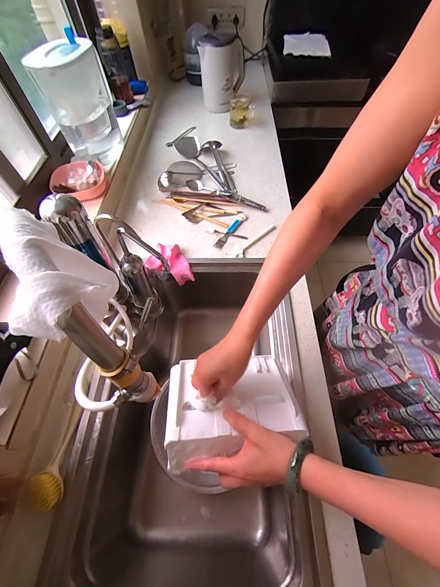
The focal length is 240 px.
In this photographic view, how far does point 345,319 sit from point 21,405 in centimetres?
62.2

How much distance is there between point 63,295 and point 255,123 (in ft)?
3.898

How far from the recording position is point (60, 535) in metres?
0.399

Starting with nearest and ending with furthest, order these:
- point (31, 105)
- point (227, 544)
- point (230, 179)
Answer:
point (227, 544) < point (31, 105) < point (230, 179)

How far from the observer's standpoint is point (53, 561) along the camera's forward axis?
383mm

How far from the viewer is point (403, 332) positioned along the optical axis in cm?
33.4

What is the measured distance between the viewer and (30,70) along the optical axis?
0.557m

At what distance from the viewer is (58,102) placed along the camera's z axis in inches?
24.89

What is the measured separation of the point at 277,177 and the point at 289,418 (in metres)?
0.782

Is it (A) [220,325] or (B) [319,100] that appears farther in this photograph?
(B) [319,100]

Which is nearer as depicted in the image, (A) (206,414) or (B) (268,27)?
(A) (206,414)

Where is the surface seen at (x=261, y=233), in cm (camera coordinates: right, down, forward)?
(12.3, -17.7, 72.2)

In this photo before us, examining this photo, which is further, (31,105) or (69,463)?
(31,105)

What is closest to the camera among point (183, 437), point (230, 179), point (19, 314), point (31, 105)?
point (19, 314)

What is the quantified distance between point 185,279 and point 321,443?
47.4 cm

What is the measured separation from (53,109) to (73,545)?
37.17 inches

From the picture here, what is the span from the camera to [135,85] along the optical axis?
103.4 cm

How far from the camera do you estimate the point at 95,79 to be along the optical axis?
0.679m

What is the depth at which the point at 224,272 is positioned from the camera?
2.209 feet

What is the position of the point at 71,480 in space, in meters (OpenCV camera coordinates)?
(-0.266, 0.336, 0.438)

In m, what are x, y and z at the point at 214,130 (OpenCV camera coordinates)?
(-0.022, -0.694, 1.041)

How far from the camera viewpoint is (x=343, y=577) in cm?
36.3

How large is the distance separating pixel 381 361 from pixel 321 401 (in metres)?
0.151
